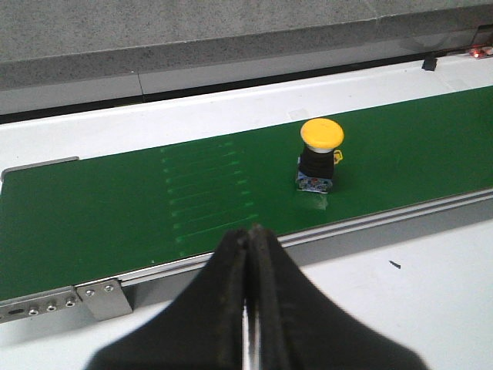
[request] depth from camera for the green conveyor belt
Measure in centimetres. Digits only.
[reply] 36
[request] Would a ruler show the yellow button as wider than 5 cm? Answer yes or no.
[reply] no
[request] Find the depth of the yellow button. Measure in centimetres. Digits only.
[reply] 34
